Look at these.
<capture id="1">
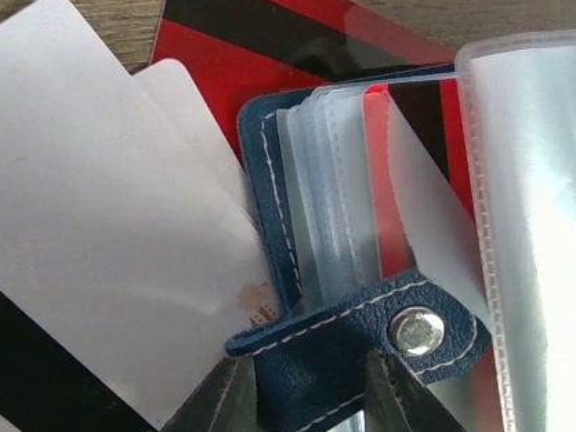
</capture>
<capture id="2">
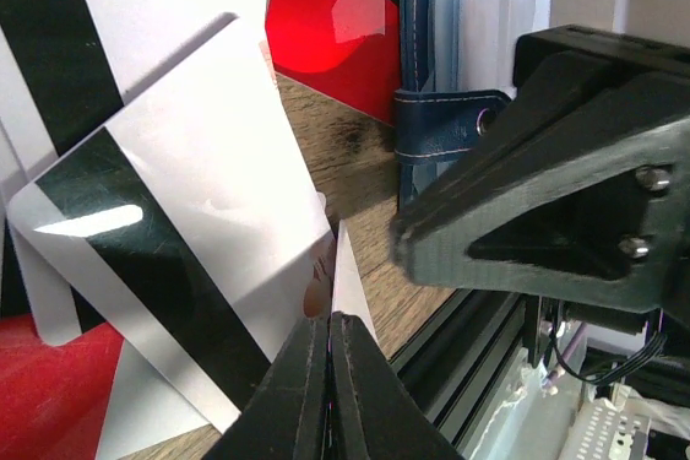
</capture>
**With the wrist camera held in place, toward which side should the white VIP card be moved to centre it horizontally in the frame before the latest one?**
right

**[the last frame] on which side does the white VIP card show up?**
left

